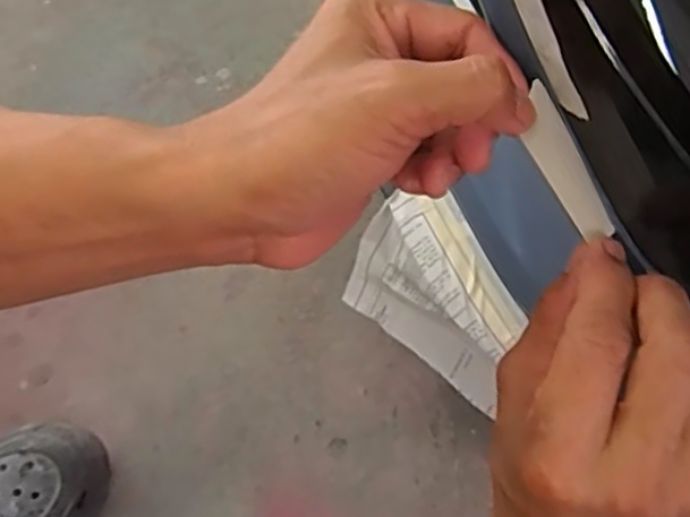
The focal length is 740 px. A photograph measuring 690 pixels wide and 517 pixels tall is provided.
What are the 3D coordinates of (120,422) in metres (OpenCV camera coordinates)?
(-0.194, 0.145, 0.716)

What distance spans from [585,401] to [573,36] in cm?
12.5

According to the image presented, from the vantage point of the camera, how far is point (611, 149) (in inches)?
10.28

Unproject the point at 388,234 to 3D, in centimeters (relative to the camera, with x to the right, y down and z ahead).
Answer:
(3.5, -1.9, 56.2)

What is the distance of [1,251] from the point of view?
0.27m

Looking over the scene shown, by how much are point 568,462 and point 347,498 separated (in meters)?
0.45

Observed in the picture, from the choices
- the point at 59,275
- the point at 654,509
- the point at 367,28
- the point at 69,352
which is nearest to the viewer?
the point at 654,509

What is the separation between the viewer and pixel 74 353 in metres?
0.75

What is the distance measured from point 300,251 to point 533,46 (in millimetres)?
111

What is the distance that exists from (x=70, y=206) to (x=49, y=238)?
16mm

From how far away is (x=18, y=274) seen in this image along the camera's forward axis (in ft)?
0.93

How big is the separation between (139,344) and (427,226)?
342 millimetres

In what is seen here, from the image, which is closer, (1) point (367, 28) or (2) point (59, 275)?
(1) point (367, 28)

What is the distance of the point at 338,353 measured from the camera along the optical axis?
27.71 inches

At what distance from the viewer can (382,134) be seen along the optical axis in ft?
0.76

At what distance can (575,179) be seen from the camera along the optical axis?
26.4cm

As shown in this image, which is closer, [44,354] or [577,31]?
[577,31]

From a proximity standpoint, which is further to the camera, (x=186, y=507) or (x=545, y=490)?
(x=186, y=507)

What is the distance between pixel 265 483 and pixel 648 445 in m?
0.49

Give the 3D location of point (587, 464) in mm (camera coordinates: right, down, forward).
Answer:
(76, 64, 226)

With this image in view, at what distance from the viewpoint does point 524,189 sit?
1.454 feet

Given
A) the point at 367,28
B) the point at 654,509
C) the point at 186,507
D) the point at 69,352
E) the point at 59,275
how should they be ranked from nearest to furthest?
1. the point at 654,509
2. the point at 367,28
3. the point at 59,275
4. the point at 186,507
5. the point at 69,352

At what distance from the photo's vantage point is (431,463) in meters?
0.65
